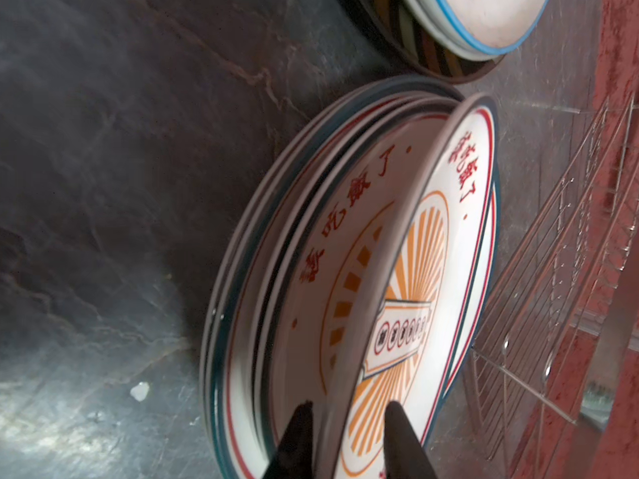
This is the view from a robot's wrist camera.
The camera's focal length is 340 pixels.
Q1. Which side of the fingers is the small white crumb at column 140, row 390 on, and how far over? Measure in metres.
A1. left: 0.069 m

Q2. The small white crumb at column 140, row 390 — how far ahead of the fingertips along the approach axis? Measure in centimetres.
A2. 1.9 cm

